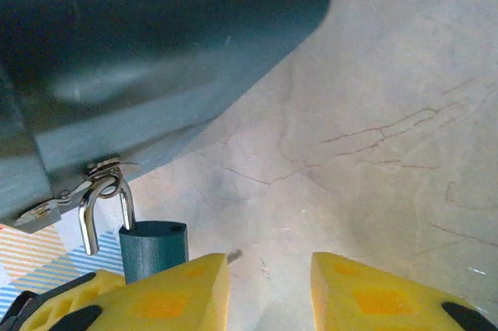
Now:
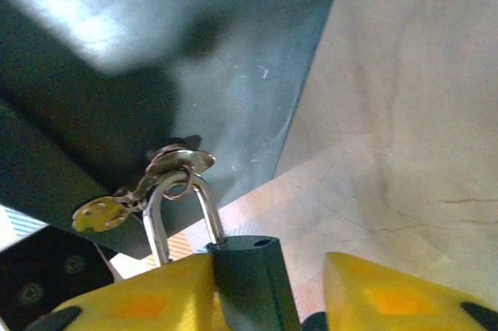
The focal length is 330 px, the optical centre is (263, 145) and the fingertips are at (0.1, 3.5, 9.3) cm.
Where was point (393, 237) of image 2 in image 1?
[284, 184]
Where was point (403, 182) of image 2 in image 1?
[295, 131]
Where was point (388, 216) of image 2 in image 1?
[282, 164]
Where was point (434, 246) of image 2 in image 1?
[317, 183]
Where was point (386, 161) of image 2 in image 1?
[283, 115]
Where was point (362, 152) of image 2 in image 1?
[264, 110]
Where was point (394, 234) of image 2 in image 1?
[285, 181]
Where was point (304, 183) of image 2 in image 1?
[208, 150]
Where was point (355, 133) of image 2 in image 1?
[260, 92]
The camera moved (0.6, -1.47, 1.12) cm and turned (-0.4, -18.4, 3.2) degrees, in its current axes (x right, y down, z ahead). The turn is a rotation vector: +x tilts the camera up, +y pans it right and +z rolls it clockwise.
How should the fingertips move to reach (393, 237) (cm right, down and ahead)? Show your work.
In image 1: (284, 184)
Lens distortion: small
Corrected for the turn = (284, 184) rotated by (0.4, 18.4, -3.2) degrees = (399, 180)
Parallax in y = 180 - 237 = -57 px
Pixels from centre = 180 - 145 = 35 px
Depth = (focal length * move down - pixels from centre * move ahead) / parallax = (330 * (-1.47) - 35 * 1.12) / (-57) = (-485.1 - 39.2) / (-57) = -524.3 / (-57) = 9.2 cm
Right of the camera = (x - centre x) * depth / focal length = (393 - 263) * 9.2 / 330 = 3.6 cm
Down from the camera = (y - centre y) * depth / focal length = (237 - 145) * 9.2 / 330 = 2.6 cm
Offset = (right, down, depth) - fingertips = (3.6, 2.6, 9.2) - (0.1, 3.5, 9.3) = (3.5, -0.9, -0.1) cm
Between the fingers? maybe
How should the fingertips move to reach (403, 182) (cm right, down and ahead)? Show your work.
In image 1: (295, 131)
Lens distortion: small
Corrected for the turn = (295, 131) rotated by (0.4, 18.4, -3.2) degrees = (408, 122)
Parallax in y = 122 - 182 = -60 px
Pixels from centre = 122 - 145 = -23 px
Depth = (focal length * move down - pixels from centre * move ahead) / parallax = (330 * (-1.47) - (-23) * 1.12) / (-60) = (-485.1 - (-25.76)) / (-60) = -459.34 / (-60) = 7.7 cm
Right of the camera = (x - centre x) * depth / focal length = (403 - 263) * 7.7 / 330 = 3.3 cm
Down from the camera = (y - centre y) * depth / focal length = (182 - 145) * 7.7 / 330 = 0.9 cm
Offset = (right, down, depth) - fingertips = (3.3, 0.9, 7.7) - (0.1, 3.5, 9.3) = (3.2, -2.6, -1.6) cm
Between the fingers? no
